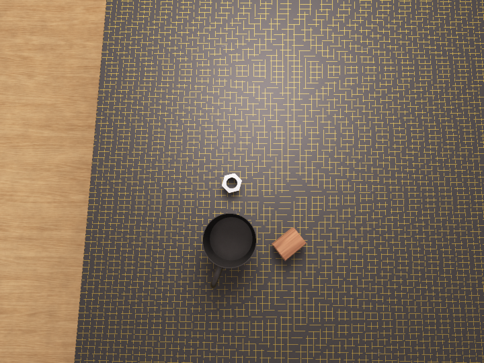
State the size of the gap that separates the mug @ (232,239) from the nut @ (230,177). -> 4.0 centimeters.
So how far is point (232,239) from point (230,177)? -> 11.2 centimeters.
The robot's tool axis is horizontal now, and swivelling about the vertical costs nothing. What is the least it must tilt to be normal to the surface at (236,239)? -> 90°.
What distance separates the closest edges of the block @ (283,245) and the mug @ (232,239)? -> 3.1 centimeters.
